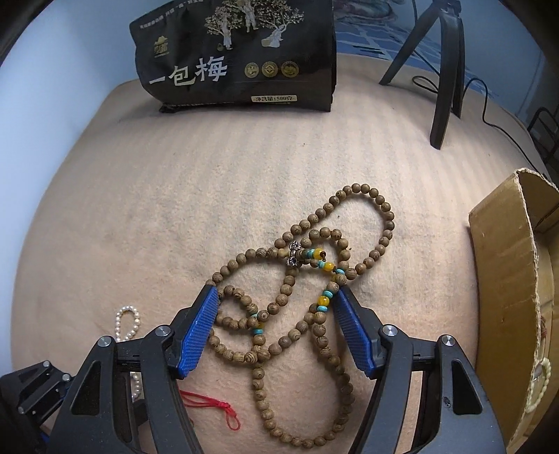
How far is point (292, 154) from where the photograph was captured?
0.163m

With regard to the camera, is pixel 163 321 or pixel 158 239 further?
pixel 158 239

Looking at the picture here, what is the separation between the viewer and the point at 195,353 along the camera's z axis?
0.075 metres

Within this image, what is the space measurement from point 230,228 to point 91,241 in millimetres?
151

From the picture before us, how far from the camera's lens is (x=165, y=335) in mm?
70

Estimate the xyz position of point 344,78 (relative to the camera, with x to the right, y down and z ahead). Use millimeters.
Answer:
(92, -204, 220)

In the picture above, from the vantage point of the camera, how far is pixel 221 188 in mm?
156

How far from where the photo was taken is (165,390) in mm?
44

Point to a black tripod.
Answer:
[443,69]

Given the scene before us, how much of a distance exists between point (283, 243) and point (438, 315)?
110 millimetres

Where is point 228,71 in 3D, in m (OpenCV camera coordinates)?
(-0.047, -0.163, 0.169)

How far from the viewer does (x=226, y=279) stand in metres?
0.125

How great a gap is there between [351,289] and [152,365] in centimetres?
10.4

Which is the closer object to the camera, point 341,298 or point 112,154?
point 341,298

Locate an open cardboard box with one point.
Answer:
(506, 296)

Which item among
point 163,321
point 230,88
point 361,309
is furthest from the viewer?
point 230,88

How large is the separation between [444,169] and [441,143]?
41 millimetres

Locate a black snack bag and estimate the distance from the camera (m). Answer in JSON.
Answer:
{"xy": [237, 56], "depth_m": 0.155}

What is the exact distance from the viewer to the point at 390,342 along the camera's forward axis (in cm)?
6.5

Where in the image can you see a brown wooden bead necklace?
(289, 280)

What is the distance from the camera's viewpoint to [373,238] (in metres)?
0.125
